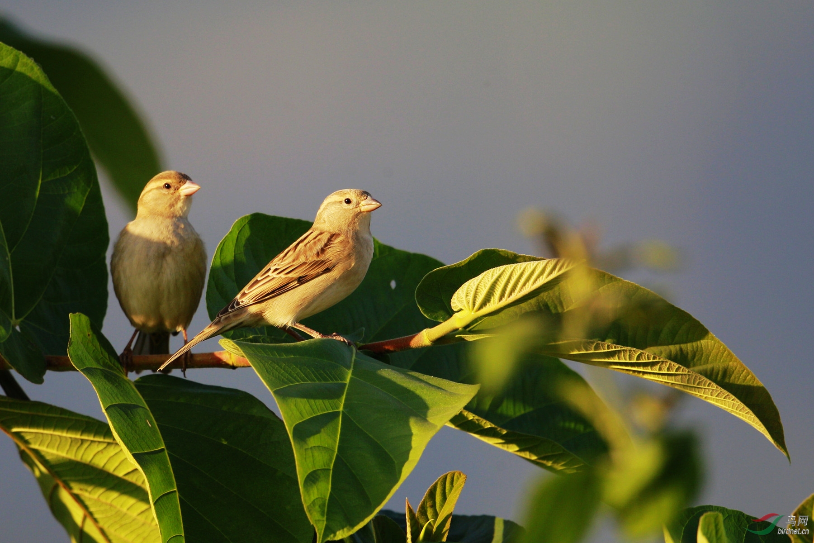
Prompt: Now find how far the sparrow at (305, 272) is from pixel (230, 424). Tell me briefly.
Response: Roughly 13.8 cm.

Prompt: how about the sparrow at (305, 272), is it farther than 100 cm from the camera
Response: no

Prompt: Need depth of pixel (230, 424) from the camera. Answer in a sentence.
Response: It's 48.1 cm away.

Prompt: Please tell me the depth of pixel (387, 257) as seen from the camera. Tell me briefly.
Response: Somewhere near 59.8 cm.

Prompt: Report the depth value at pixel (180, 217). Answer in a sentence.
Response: I'd say 78.9 cm.

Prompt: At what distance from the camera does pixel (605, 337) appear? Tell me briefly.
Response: About 42.4 cm.

